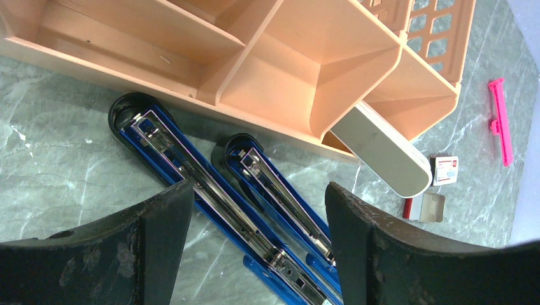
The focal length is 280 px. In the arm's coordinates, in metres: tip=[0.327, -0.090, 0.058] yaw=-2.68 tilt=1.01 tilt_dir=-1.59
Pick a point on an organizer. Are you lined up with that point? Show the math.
Organizer: at (269, 65)
Spot straight below the gripper: (229, 179)
Gap right in the image ≈ 0.021 m
Gap up in the image ≈ 0.074 m
Image right, in the arm's axes = (cos(yaw), sin(yaw)) = (cos(-2.68), sin(-2.68)) = (-0.895, -0.445)
Image up, in the arm's axes = (-sin(yaw), cos(yaw)) = (0.445, -0.895)
Move = gap right × image right + gap up × image up = 0.021 × (-0.895, -0.445) + 0.074 × (0.445, -0.895) = (0.014, -0.076) m
New position = tip + move = (0.327, -0.090) + (0.014, -0.076) = (0.341, -0.166) m
Distance to move = √(0.014² + (-0.076)²) = 0.077 m
Lined up (within 0.02 m)? 0.077 ≥ 0.02, so no
